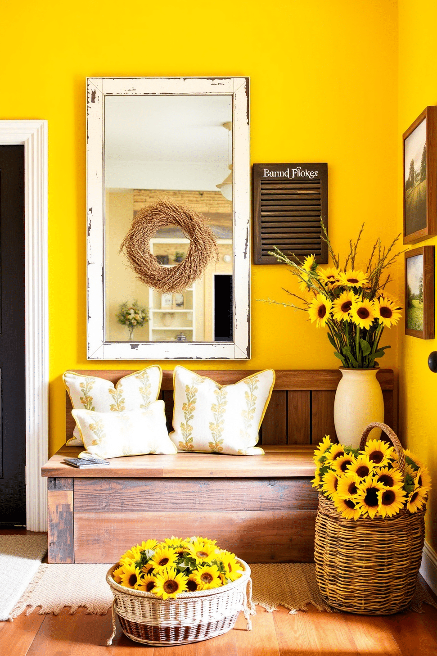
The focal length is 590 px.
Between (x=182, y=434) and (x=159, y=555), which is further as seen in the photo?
(x=182, y=434)

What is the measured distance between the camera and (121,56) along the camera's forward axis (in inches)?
118

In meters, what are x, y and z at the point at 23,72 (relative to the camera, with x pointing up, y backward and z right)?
(1.29, -2.99, -0.99)

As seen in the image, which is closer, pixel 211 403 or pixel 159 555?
pixel 159 555

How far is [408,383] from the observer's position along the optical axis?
2.81 metres

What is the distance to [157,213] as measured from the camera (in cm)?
294

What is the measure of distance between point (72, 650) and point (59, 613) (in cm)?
25

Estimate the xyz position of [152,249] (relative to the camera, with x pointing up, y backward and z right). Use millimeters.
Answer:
(394, -2955, -331)

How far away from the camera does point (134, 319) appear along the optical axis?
9.79 ft

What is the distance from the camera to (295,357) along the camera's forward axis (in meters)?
3.03

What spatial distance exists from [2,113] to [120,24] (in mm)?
745

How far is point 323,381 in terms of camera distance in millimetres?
2953

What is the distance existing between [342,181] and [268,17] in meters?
0.90

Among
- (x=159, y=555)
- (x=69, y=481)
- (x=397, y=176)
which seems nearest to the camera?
(x=159, y=555)

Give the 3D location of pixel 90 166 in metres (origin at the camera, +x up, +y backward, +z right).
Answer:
(0.80, -2.95, -0.64)

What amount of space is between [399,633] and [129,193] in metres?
2.23

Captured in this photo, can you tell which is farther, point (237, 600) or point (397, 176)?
point (397, 176)

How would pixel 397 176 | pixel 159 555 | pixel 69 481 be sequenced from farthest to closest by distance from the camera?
1. pixel 397 176
2. pixel 69 481
3. pixel 159 555

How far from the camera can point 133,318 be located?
117 inches

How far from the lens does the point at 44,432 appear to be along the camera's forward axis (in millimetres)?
3010

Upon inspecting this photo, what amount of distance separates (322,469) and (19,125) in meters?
2.21

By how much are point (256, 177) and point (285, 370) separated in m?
0.98

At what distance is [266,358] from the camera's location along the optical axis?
303cm
